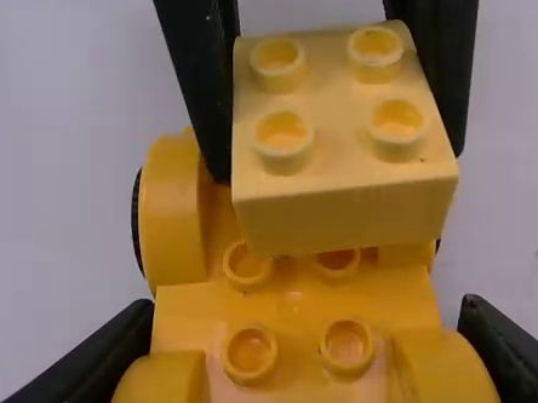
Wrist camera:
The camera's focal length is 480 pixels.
> Where is the studded yellow block @ (344, 163) left-right relative to the gripper fingers, and how far?
5 millimetres right
